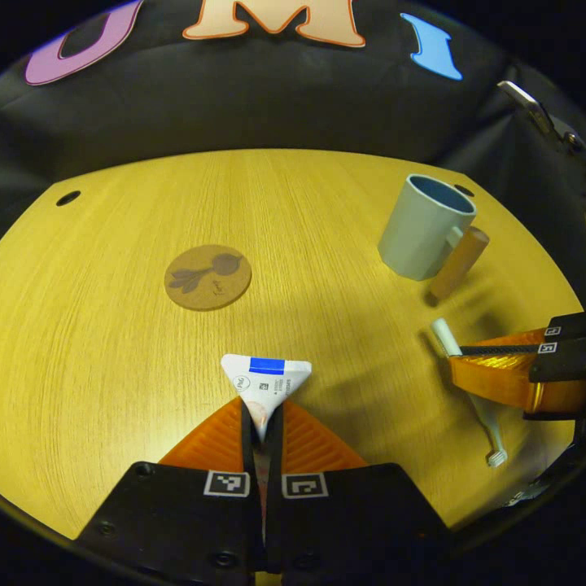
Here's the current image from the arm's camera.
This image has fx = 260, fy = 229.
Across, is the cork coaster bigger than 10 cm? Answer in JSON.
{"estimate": false}
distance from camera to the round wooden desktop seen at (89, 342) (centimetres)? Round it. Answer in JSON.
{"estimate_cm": 17}
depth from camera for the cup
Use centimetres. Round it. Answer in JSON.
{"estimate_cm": 17}
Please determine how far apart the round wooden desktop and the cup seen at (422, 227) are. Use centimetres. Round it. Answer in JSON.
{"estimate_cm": 29}
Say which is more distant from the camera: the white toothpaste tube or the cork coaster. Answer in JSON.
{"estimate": "cork coaster"}
